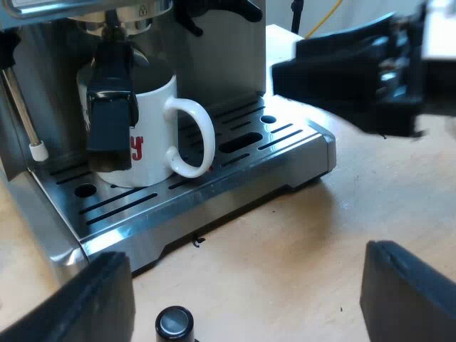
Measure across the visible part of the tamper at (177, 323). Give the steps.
True size ~ 2.4 cm
Endpoints: (155, 323), (193, 323)
Apparent size = 193 - 155 = 38 px
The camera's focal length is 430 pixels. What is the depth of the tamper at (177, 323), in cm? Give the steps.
Distance = focal length * true size / apparent size = 430 * 2.4 / 38 = 27.2 cm
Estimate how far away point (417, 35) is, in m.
0.257
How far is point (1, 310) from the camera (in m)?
0.351
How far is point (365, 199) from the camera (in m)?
0.488
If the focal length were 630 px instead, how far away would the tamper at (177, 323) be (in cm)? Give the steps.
Distance = focal length * true size / apparent size = 630 * 2.4 / 38 = 39.8 cm
